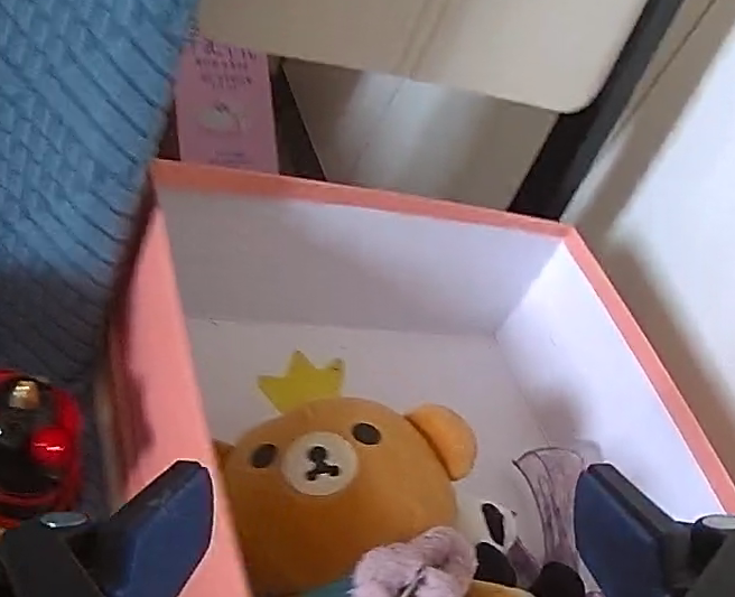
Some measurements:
A string stretched from pixel (344, 83) to pixel (317, 586) would measure 96 centimetres.
A string stretched from pixel (291, 244) to pixel (510, 49) would measure 19 centimetres.
A string stretched from pixel (425, 10) to pixel (232, 548) would measure 33 centimetres.
The depth of pixel (510, 49) is 52 centimetres.
